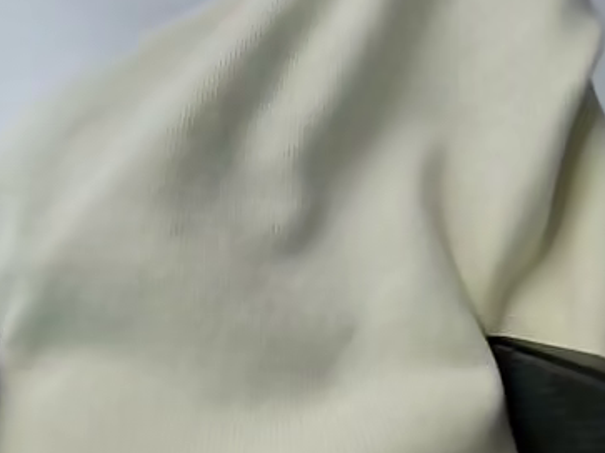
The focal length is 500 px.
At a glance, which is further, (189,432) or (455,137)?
(455,137)

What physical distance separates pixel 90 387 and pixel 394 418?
0.162 feet

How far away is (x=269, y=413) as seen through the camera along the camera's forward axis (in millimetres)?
77

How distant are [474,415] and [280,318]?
3.4 cm

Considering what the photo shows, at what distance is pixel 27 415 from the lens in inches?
2.98

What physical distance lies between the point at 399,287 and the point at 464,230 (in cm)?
2.6

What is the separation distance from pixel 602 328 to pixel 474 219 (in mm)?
32

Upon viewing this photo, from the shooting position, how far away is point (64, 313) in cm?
8.4

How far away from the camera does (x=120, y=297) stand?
8.5cm

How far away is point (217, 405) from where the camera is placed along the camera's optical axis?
7.7 cm

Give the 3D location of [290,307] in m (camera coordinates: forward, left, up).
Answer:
(0.088, 0.002, -0.014)

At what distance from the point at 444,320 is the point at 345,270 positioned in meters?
0.02

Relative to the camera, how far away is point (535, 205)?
11.4 centimetres

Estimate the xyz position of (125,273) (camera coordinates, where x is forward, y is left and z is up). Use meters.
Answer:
(0.087, 0.031, -0.008)

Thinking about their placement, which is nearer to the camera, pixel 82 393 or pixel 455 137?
pixel 82 393

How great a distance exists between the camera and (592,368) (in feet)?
0.24

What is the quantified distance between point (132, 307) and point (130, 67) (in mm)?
61

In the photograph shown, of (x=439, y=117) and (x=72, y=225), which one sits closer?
(x=72, y=225)

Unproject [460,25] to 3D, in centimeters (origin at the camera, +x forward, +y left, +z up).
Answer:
(14.1, -3.8, 4.8)

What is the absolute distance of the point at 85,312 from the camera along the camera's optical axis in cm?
8.5

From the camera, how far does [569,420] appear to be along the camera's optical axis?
74 mm
